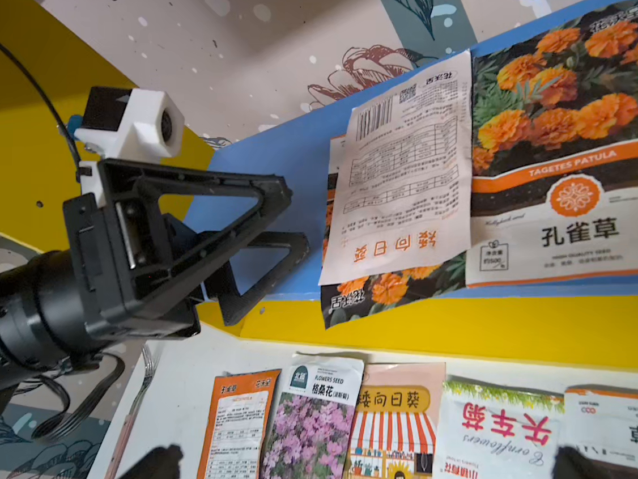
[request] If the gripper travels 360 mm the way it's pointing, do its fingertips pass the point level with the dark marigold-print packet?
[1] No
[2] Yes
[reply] 2
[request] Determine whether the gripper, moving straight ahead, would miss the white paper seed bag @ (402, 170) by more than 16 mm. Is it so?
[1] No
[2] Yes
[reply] 2
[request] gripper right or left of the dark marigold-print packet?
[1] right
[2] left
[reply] 2
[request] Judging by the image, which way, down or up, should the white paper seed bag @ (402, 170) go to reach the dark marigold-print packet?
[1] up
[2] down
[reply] 2
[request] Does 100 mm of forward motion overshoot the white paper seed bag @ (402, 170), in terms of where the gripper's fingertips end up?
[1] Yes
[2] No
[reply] 2
